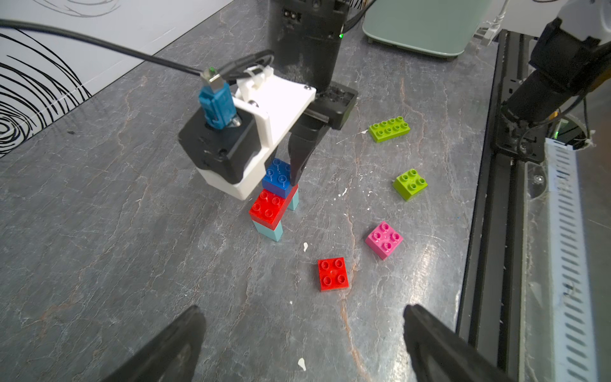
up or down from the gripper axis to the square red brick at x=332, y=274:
down
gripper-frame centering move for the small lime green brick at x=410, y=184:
right by 15.0 cm / down by 3.7 cm
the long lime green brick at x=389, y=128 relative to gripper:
right by 14.9 cm / up by 1.4 cm / forward by 31.1 cm
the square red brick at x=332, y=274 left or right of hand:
right
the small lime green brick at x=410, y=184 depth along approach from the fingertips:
21.0 cm
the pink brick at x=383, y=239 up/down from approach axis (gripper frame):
down by 8.1 cm
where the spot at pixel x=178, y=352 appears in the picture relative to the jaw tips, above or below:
below
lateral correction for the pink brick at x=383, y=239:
right
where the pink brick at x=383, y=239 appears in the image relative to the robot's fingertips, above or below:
above
